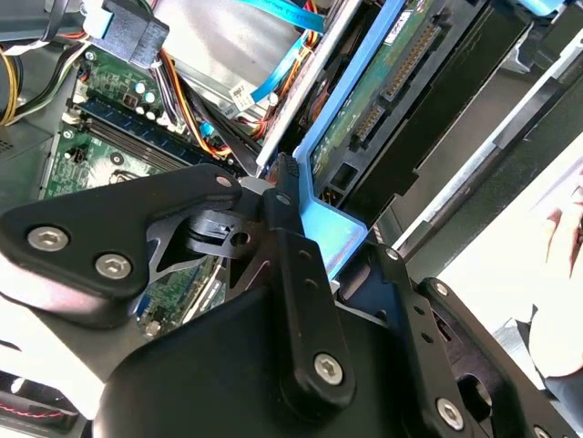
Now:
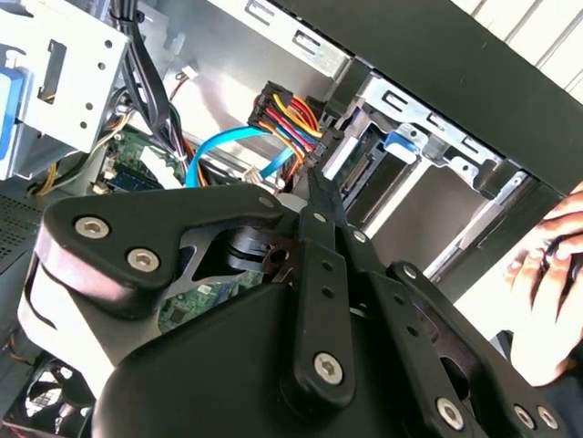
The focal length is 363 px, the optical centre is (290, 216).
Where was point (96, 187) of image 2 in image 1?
[65, 115]
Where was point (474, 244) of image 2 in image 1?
[518, 137]
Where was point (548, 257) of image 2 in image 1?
out of view
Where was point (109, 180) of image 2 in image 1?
[79, 104]
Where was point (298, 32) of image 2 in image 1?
out of view
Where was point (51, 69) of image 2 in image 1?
out of view
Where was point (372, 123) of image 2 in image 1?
out of view
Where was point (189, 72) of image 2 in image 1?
out of view
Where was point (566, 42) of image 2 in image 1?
out of view
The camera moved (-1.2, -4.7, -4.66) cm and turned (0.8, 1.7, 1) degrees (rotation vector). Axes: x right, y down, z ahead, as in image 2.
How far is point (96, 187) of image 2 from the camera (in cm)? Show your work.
Match in image 1: (65, 115)
Lens distortion: small
Corrected for the turn = (65, 115) rotated by (-0.8, -1.7, -1) degrees = (49, 123)
Parallax in y = 123 - 187 = -64 px
Pixels from centre = 123 - 216 = -93 px
Depth = (focal length * move down - pixels from centre * move ahead) / parallax = (363 * (-4.7) - (-93) * (-4.66)) / (-64) = (-1706.1 - 433.38) / (-64) = -2139.48 / (-64) = 33.4 cm
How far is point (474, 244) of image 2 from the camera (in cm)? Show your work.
Match in image 1: (518, 137)
Lens distortion: small
Corrected for the turn = (518, 137) rotated by (-0.8, -1.7, -1) degrees = (501, 140)
Parallax in y = 140 - 244 = -104 px
Pixels from centre = 140 - 216 = -76 px
Depth = (focal length * move down - pixels from centre * move ahead) / parallax = (363 * (-4.7) - (-76) * (-4.66)) / (-104) = (-1706.1 - 354.16) / (-104) = -2060.26 / (-104) = 19.8 cm
